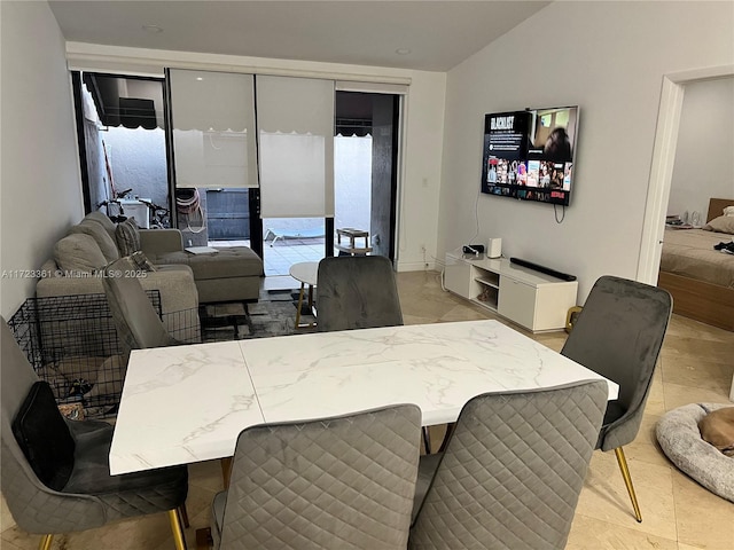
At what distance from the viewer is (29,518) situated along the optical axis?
1384 mm

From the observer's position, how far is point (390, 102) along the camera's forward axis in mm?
6438

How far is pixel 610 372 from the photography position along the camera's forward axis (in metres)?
2.24

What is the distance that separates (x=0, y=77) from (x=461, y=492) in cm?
312

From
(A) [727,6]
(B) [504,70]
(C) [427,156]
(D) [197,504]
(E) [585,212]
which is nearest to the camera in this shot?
(D) [197,504]

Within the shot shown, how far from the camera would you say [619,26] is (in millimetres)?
3951

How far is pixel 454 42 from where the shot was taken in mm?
5344

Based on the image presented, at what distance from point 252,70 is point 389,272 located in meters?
3.77

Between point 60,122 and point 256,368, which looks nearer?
point 256,368

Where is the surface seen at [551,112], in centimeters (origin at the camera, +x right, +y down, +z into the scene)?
(157, -139, 455)

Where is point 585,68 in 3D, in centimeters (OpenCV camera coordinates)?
(176, -167, 429)

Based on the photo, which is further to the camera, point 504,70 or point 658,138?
point 504,70

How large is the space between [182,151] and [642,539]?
5189 mm

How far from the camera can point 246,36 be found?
16.2 feet

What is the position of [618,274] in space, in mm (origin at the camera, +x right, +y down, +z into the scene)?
(1961, -4, 4145)

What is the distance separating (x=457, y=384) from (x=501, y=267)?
133 inches

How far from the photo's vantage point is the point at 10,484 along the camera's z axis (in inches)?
52.6

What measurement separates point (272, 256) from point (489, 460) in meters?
5.36

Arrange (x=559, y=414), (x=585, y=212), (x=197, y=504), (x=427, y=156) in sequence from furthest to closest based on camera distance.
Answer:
(x=427, y=156) → (x=585, y=212) → (x=197, y=504) → (x=559, y=414)

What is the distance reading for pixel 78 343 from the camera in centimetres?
331

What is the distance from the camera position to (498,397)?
117 centimetres

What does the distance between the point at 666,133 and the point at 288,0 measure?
9.83ft

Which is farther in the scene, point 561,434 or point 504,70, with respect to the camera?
point 504,70
